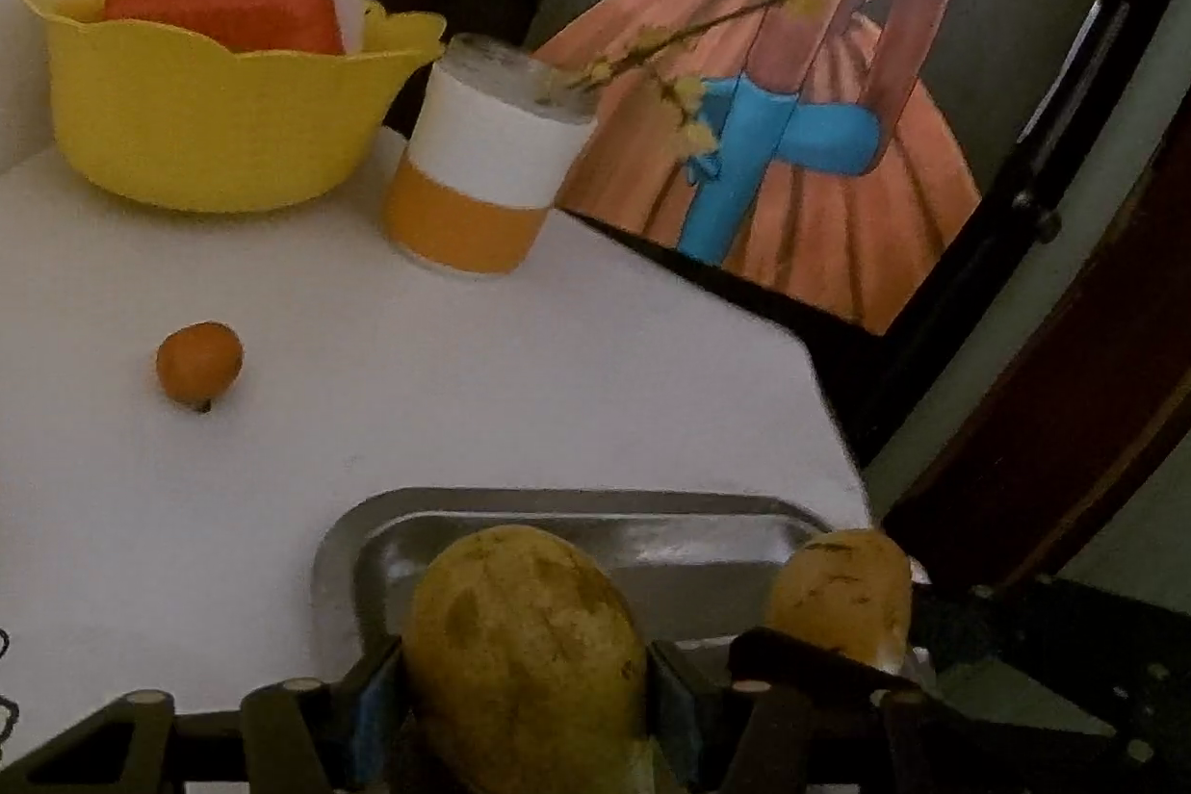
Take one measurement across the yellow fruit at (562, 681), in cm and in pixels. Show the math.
True span ≈ 4.7 cm
Opposite edges: (412, 689), (646, 677)
Span in pixels = √((646 − 412)² + (689 − 677)²) = 234 px
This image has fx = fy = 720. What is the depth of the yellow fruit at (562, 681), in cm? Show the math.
Distance = focal length × true span / span in pixels = 720 × 4.7 / 234 = 14.5 cm
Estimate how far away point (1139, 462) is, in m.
0.557
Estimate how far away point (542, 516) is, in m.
0.223
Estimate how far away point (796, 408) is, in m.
0.389
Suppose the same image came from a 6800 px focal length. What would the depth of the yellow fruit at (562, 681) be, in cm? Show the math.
Distance = focal length × true span / span in pixels = 6800 × 4.7 / 234 = 136.6 cm
